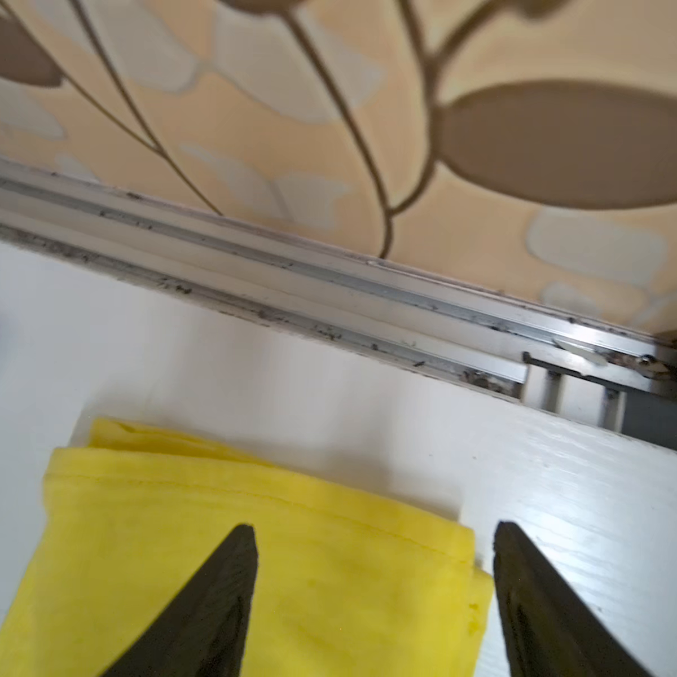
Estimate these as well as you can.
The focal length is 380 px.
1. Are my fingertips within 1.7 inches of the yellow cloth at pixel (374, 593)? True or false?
False
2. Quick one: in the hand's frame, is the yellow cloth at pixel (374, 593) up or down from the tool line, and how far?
3.2 inches down
